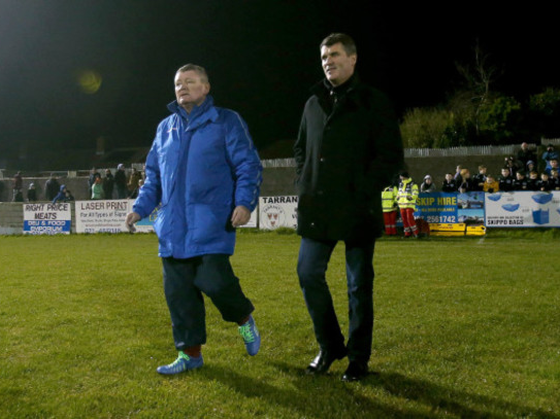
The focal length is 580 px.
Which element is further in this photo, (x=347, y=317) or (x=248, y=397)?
(x=347, y=317)

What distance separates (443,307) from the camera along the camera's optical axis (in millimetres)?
6012

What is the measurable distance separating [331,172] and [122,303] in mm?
3829

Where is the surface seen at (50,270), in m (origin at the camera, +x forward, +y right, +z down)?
(9.89, -3.92, 1.04)

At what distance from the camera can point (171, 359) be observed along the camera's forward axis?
422 centimetres

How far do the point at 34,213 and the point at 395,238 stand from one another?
44.8 ft

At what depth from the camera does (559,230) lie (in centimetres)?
1626

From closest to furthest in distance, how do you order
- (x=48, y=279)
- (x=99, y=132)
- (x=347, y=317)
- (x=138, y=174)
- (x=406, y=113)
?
1. (x=347, y=317)
2. (x=48, y=279)
3. (x=138, y=174)
4. (x=406, y=113)
5. (x=99, y=132)

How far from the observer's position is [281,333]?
16.3 feet

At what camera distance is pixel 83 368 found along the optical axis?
13.0ft

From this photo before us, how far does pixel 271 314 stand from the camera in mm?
5746

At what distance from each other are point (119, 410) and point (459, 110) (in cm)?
3665

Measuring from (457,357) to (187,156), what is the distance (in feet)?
7.74

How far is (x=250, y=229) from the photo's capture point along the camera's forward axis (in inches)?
771

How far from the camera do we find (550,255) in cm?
1130

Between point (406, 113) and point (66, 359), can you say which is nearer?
point (66, 359)

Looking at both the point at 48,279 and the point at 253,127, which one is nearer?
the point at 48,279

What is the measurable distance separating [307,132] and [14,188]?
87.3 ft

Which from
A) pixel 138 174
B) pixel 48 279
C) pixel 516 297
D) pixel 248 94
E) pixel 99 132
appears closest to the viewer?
pixel 516 297

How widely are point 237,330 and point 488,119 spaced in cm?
3028

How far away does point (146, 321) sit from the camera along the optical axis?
18.2 feet

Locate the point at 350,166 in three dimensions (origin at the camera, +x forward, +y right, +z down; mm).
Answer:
(3640, 440, -272)

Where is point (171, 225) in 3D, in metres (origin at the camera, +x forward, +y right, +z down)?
(3.80, -0.71, 0.11)
